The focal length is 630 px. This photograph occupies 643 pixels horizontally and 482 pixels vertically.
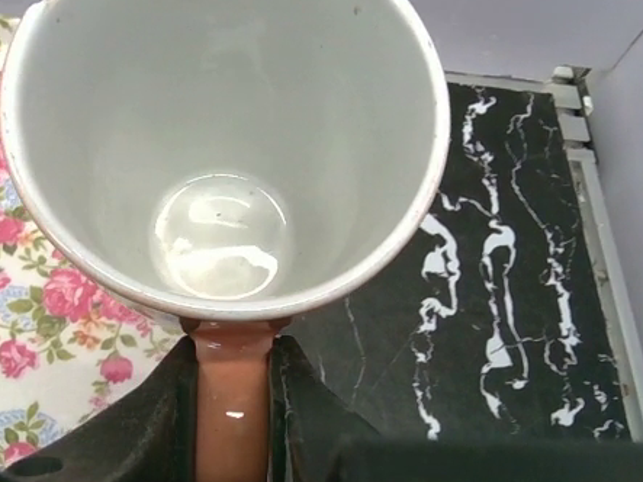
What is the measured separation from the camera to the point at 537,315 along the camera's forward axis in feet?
1.234

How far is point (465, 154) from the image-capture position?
422 millimetres

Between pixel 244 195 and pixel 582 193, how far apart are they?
33.1 centimetres

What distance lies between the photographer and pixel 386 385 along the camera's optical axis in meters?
0.336

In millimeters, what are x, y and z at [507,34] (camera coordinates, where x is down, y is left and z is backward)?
(-142, -127, -454)

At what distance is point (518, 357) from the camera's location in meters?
0.361

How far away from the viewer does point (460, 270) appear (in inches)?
14.97

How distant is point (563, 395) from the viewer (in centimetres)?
35.6

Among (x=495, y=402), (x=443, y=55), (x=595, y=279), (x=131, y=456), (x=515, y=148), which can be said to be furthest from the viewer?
(x=443, y=55)

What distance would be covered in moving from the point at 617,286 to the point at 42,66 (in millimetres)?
385

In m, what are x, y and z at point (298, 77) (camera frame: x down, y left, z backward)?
(-0.038, 0.006, -0.148)

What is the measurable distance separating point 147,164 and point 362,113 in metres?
0.053

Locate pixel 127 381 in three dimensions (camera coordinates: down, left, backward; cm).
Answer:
(7.0, 9.7, -30.4)

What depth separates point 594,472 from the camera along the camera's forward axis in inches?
1.31

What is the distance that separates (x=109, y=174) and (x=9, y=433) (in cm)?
20.2

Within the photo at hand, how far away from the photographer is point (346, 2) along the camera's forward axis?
0.131m

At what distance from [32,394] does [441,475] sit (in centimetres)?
30.4

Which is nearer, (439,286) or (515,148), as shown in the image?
(439,286)

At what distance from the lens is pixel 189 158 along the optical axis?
0.161 meters

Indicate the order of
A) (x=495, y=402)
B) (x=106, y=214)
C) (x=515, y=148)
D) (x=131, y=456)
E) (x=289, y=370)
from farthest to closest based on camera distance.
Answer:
1. (x=515, y=148)
2. (x=495, y=402)
3. (x=106, y=214)
4. (x=289, y=370)
5. (x=131, y=456)

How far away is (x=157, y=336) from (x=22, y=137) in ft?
0.738

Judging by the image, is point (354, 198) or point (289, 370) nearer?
point (289, 370)

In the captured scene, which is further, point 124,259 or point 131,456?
point 124,259
